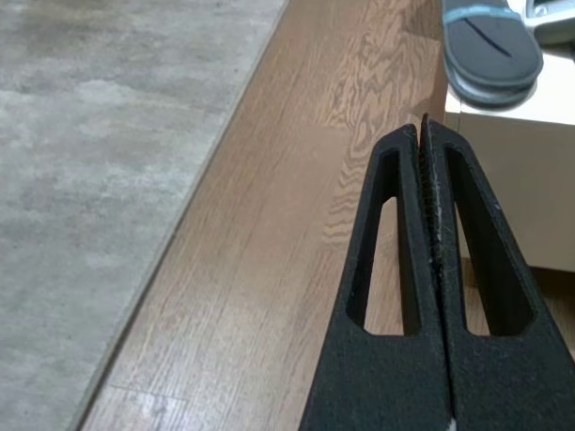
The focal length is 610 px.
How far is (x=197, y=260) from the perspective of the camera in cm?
110.5

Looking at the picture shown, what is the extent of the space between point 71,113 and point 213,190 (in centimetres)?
40.7

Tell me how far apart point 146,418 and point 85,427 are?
85 mm

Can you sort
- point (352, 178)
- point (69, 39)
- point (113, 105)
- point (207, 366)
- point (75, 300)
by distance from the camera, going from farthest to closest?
point (69, 39), point (113, 105), point (352, 178), point (75, 300), point (207, 366)

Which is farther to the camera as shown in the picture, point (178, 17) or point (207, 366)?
point (178, 17)

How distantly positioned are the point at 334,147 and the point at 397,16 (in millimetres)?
500

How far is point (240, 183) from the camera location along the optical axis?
3.957 feet

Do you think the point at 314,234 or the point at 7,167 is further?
the point at 7,167

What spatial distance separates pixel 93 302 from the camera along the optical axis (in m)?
1.066

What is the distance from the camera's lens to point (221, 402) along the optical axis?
0.937 m

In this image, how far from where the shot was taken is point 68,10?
1.637 meters

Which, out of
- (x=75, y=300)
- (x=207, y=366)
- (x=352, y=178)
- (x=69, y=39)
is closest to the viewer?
(x=207, y=366)

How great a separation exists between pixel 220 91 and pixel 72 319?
58.7 centimetres

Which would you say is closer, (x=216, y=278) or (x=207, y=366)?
(x=207, y=366)

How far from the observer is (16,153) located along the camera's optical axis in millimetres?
1315

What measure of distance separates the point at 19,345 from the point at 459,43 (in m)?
0.814

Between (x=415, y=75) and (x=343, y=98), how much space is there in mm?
183

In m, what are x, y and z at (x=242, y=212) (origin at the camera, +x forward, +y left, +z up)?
(1.161, 0.080, 0.009)

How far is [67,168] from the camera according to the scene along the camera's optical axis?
1.273m

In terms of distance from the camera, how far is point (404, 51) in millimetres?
1419

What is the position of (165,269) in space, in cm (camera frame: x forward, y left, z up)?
(110.1, 20.7, -8.9)

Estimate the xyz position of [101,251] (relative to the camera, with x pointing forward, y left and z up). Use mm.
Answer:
(1133, 324, -58)

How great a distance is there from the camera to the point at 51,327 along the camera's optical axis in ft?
3.436
